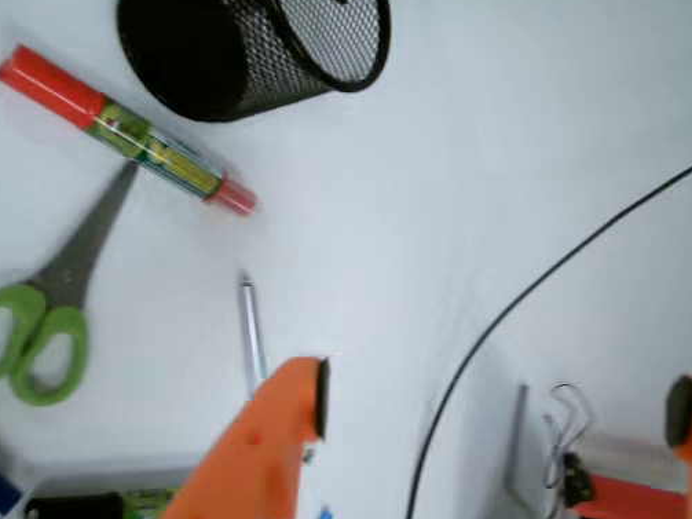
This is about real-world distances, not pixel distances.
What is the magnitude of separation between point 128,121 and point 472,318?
0.44 m

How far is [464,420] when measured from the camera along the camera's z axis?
53.3cm

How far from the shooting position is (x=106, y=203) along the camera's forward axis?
222 mm

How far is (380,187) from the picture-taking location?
0.41 metres

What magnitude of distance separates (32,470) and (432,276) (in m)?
0.36

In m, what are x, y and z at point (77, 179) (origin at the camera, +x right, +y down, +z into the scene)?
(-0.120, -0.036, 0.213)

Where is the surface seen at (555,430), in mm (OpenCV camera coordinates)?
(351, 287, 785)

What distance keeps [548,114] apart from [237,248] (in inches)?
17.10

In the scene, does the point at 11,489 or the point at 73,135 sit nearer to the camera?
the point at 11,489

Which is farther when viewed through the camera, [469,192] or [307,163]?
[469,192]

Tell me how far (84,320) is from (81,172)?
0.216ft

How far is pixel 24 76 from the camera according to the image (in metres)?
0.18

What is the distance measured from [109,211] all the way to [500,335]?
531 millimetres

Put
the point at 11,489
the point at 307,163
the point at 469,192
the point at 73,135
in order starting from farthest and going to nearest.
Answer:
the point at 469,192 > the point at 307,163 > the point at 73,135 > the point at 11,489

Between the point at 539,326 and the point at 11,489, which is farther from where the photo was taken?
the point at 539,326

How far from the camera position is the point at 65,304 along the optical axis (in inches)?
8.00

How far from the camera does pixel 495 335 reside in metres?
0.61

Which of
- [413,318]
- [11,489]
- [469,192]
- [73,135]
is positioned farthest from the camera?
[469,192]

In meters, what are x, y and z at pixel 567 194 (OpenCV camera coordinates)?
(0.289, -0.084, 0.604)

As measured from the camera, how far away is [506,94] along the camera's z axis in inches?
21.44

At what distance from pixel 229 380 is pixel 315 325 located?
0.08 meters

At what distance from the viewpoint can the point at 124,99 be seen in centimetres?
23.0

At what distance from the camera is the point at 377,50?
23.4 cm
